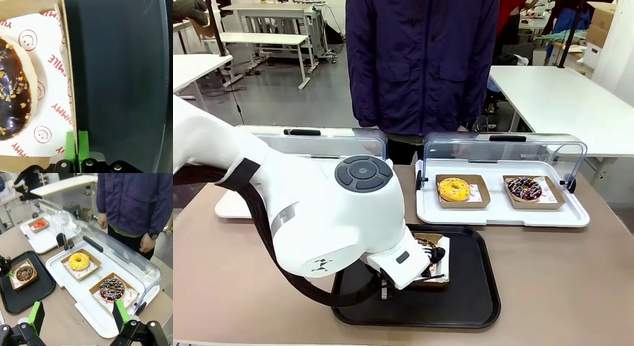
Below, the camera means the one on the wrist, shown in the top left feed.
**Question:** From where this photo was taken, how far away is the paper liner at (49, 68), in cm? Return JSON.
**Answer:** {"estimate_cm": 13.4}

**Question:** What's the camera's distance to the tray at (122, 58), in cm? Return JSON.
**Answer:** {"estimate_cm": 13.6}

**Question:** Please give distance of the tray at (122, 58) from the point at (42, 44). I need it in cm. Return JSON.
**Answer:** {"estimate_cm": 6.2}

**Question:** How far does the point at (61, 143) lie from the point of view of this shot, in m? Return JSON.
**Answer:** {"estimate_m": 0.148}

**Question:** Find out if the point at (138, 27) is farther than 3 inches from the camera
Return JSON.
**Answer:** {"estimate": true}

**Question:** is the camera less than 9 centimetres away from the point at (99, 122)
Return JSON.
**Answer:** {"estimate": false}

